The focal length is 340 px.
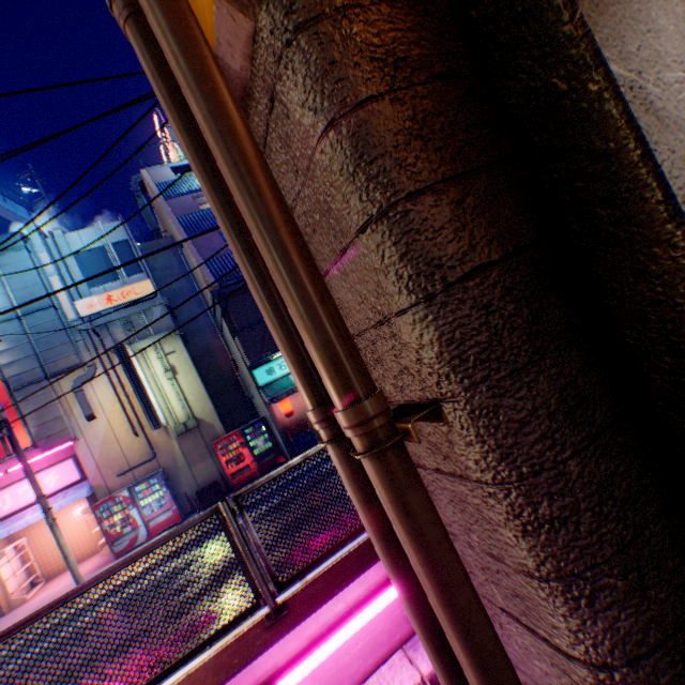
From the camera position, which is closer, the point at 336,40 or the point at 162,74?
the point at 336,40

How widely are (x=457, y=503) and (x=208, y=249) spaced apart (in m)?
15.0

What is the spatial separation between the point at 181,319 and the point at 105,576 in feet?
51.4

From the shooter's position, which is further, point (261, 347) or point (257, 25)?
point (261, 347)

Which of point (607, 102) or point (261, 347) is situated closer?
point (607, 102)

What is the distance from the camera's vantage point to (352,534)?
409 centimetres

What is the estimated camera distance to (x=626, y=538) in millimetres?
1343

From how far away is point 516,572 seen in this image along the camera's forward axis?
4.91 feet

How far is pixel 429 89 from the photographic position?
1.42m

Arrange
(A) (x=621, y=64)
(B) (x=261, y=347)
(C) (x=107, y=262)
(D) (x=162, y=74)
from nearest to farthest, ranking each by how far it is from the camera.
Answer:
(A) (x=621, y=64), (D) (x=162, y=74), (B) (x=261, y=347), (C) (x=107, y=262)

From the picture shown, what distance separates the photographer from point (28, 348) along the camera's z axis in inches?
498

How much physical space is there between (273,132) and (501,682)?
2.70m

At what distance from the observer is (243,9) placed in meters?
1.46

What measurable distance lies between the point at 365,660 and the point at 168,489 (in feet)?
39.0

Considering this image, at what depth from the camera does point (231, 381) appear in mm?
17641

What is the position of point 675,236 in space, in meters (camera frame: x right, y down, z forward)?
(1.17, -0.37, 1.21)

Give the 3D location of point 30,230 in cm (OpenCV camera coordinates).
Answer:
(-1221, -438, 1340)

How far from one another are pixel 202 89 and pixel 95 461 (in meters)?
15.7

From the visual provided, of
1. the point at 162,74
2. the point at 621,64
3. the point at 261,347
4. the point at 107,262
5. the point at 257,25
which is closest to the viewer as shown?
the point at 621,64

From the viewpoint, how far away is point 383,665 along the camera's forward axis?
10.9 ft

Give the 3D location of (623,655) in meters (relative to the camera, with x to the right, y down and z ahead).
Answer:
(1.08, 1.20, 1.31)

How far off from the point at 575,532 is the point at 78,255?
1801 cm

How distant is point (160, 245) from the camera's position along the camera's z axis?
58.0 feet
